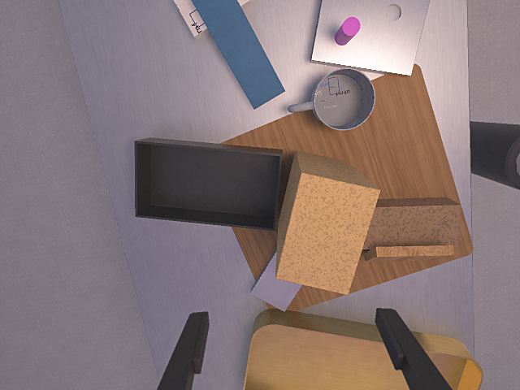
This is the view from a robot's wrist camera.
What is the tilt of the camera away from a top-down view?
15 degrees.

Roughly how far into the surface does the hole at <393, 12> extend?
0.7 cm.

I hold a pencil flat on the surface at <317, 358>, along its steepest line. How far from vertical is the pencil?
90 degrees.

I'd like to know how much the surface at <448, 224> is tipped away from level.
0 degrees.

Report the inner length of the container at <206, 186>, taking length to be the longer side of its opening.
19.1 cm.

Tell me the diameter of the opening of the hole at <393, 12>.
2.0 cm.

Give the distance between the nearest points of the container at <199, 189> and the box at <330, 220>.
0.4 cm.

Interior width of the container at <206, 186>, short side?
10.0 cm.

